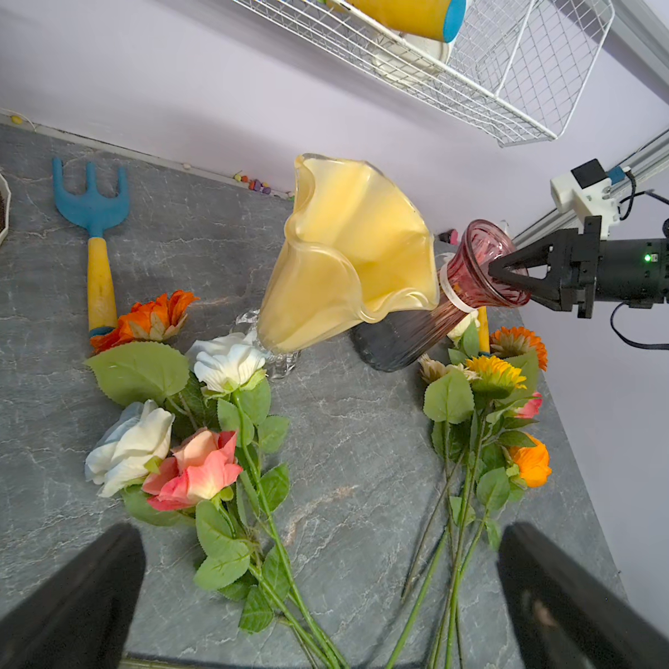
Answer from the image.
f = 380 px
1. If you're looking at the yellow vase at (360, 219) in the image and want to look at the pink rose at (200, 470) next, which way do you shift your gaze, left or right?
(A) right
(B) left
B
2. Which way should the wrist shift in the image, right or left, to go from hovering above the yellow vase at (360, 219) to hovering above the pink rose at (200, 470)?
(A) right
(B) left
B
